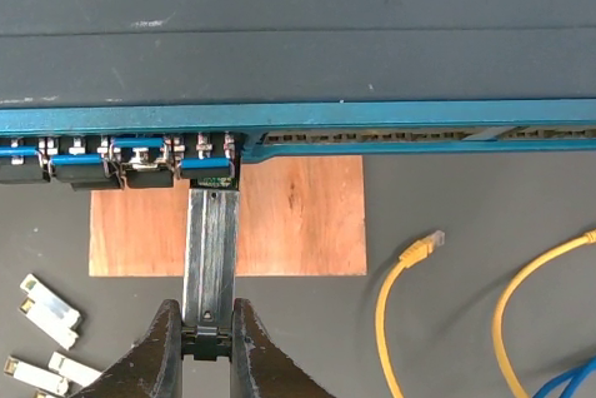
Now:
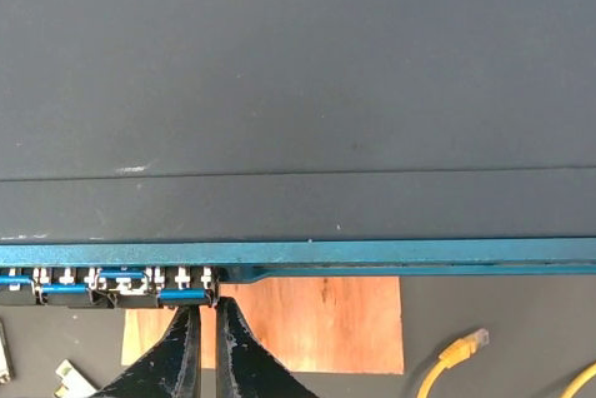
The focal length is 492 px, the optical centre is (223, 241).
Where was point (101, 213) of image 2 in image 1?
[118, 72]
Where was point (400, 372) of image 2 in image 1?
[363, 273]
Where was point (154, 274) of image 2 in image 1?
[173, 142]
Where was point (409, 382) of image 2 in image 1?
[370, 283]
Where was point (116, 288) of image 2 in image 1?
[130, 160]
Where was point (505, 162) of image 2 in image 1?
[536, 21]
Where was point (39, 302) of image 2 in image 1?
[46, 176]
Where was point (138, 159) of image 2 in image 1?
[154, 12]
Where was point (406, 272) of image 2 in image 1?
[410, 149]
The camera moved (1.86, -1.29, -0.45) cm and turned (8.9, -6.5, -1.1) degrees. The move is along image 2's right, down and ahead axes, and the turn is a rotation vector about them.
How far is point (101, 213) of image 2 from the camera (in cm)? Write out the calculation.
In image 1: (118, 72)
Lens distortion: small
Without the rotation = (118, 72) rotated by (-8.9, 6.5, 1.1) degrees = (181, 155)
Shift in x = 181 − 101 = 80 px
Pixels from centre = 181 − 223 = -42 px
Depth = (focal length × move right − pixels from centre × move ahead) ÷ shift = (492 × 1.86 − (-42) × (-0.45)) ÷ 80 = (915.12 − 18.9) ÷ 80 = 896.22 ÷ 80 = 11.2 cm
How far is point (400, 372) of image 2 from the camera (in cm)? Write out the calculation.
In image 1: (363, 273)
Lens distortion: small
Without the rotation = (363, 273) rotated by (-8.9, 6.5, 1.1) degrees = (428, 358)
Shift in x = 428 − 400 = 28 px
Pixels from centre = 428 − 223 = 205 px
Depth = (focal length × move right − pixels from centre × move ahead) ÷ shift = (492 × 1.86 − 205 × (-0.45)) ÷ 28 = (915.12 − (-92.25)) ÷ 28 = 1007.37 ÷ 28 = 36.0 cm
